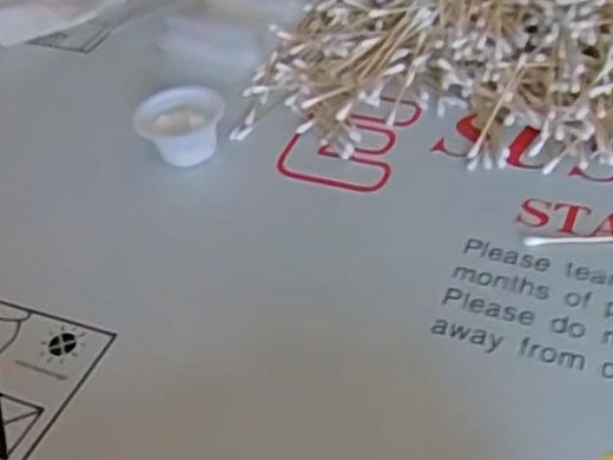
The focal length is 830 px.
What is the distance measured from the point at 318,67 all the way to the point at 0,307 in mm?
256

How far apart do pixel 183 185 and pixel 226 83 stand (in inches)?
3.00

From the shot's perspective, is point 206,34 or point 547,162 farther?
point 206,34

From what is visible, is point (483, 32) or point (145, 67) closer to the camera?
point (483, 32)

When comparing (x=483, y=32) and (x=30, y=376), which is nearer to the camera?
(x=30, y=376)

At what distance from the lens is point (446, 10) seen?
0.525m

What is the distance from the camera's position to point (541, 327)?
389mm

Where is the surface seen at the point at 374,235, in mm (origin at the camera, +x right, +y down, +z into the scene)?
(40, 3, 486)

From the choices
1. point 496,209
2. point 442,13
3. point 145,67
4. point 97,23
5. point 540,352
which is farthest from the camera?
point 97,23

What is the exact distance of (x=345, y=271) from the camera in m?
0.472

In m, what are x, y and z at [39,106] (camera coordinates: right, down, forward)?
(-0.193, -0.089, 0.604)

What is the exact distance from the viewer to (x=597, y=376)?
369 millimetres

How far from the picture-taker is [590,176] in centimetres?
45.5

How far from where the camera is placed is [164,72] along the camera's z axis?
573 millimetres

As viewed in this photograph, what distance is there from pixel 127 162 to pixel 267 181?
0.114m

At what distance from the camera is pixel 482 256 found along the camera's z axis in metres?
0.424

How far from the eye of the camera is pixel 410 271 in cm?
44.3

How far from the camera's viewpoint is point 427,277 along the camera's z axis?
432mm

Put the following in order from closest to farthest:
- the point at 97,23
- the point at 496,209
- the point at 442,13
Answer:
1. the point at 496,209
2. the point at 442,13
3. the point at 97,23

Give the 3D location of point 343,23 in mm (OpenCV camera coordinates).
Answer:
(26, -144, 575)

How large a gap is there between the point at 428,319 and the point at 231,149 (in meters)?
0.190

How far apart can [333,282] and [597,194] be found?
0.154 meters

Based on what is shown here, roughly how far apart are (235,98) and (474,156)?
0.169 m
